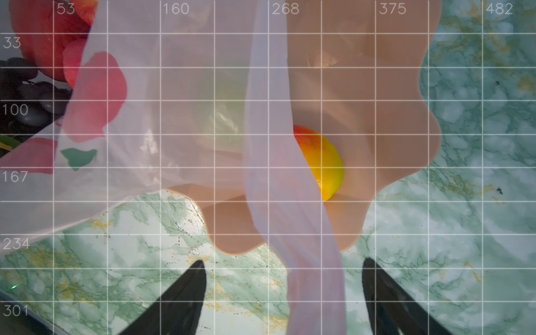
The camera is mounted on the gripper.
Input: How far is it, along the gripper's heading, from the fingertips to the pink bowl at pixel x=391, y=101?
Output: 10 centimetres from the fingertips.
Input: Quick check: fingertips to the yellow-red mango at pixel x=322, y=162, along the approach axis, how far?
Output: 8 centimetres forward.
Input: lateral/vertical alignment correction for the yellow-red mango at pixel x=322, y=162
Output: Just 3 centimetres to the right and 2 centimetres up.
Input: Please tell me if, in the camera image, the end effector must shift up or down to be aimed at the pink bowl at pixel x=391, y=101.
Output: That's a move up.
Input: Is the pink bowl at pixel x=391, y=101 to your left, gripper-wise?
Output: No
